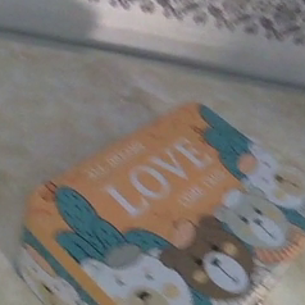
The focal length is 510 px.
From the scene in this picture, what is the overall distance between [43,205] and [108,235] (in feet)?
0.133

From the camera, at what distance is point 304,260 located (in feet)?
1.351

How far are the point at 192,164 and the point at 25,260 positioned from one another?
0.126 m

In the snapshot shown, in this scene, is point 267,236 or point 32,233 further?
point 267,236

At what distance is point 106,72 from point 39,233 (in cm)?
26.1

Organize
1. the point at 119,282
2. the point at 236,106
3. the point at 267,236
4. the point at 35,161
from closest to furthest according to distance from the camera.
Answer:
1. the point at 119,282
2. the point at 267,236
3. the point at 35,161
4. the point at 236,106

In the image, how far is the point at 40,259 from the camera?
0.963 feet

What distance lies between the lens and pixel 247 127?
0.513 m

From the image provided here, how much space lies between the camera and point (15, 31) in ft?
1.773

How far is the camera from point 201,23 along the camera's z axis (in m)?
0.558

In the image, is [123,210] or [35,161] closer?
[123,210]

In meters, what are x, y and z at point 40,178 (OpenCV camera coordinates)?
(-0.088, 0.021, 0.390)

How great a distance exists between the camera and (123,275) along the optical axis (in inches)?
10.56

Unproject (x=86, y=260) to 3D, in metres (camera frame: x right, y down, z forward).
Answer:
(-0.035, 0.058, 0.268)

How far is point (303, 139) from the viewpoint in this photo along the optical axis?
52.5 centimetres

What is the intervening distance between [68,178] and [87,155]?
121 mm

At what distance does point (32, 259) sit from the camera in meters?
0.301

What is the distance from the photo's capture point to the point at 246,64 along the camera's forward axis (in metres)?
0.597

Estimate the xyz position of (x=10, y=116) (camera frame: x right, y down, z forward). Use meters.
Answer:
(-0.122, -0.031, 0.427)

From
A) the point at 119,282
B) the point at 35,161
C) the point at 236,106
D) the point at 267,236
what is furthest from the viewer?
the point at 236,106

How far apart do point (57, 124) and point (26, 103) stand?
0.036m

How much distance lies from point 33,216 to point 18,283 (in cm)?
7.1

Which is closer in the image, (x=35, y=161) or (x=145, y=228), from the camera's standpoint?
(x=145, y=228)
